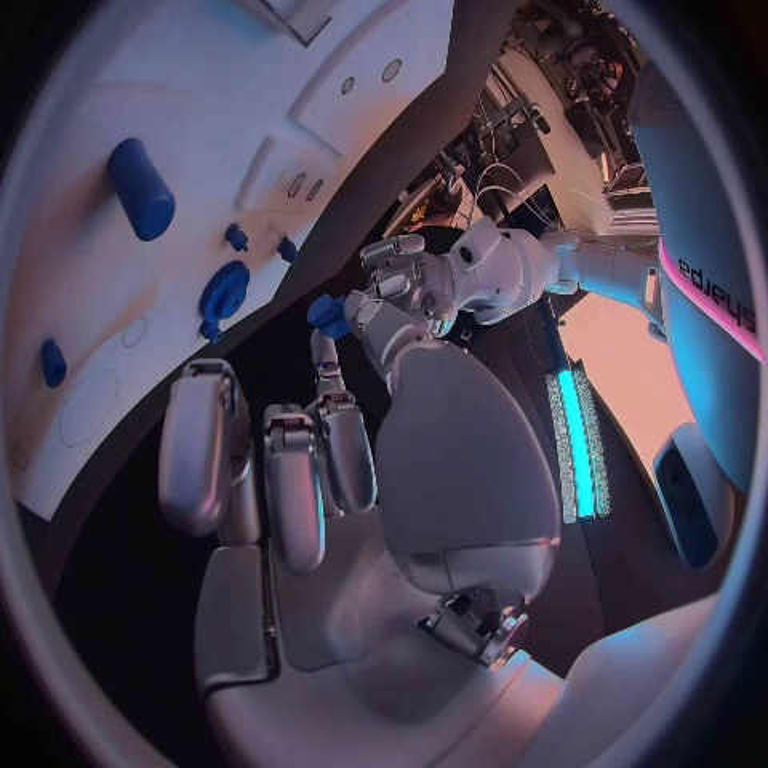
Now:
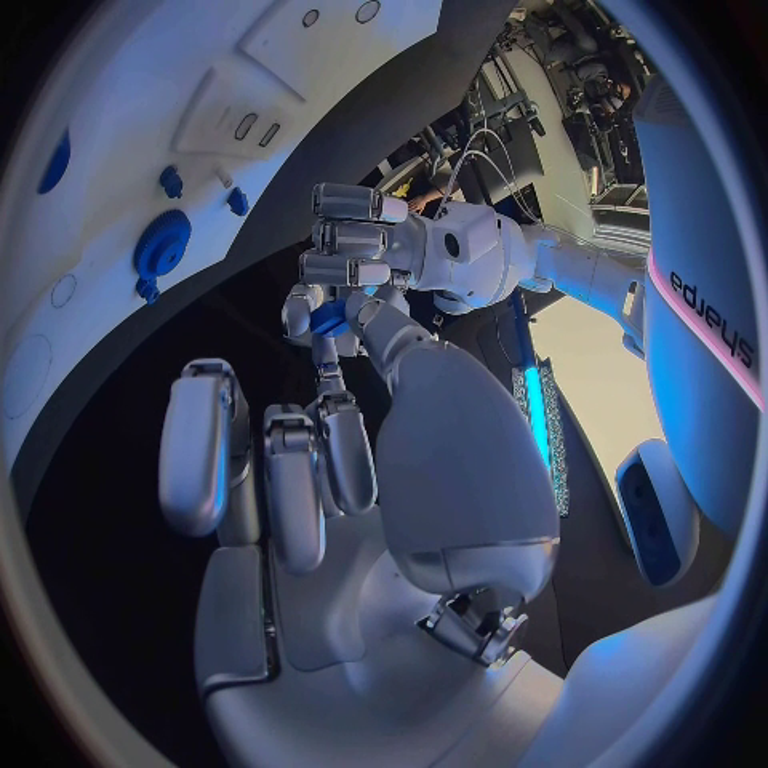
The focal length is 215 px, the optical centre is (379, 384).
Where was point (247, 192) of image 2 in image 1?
[294, 241]
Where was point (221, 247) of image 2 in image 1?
[271, 289]
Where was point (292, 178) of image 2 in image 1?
[329, 223]
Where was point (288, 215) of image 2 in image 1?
[325, 255]
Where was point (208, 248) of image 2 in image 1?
[261, 291]
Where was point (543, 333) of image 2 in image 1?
[572, 335]
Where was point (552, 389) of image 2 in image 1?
[587, 389]
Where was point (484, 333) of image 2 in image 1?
[514, 342]
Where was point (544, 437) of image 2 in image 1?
[582, 436]
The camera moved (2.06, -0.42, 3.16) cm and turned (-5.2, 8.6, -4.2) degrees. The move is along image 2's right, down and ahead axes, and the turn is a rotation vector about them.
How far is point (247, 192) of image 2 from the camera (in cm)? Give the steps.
Same point in image 1: (294, 241)
Lens distortion: too large to triangulate
Depth: about 19.1 cm
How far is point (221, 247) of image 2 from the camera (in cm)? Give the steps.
Same point in image 1: (271, 289)
Lens distortion: too large to triangulate
Depth: about 23.7 cm
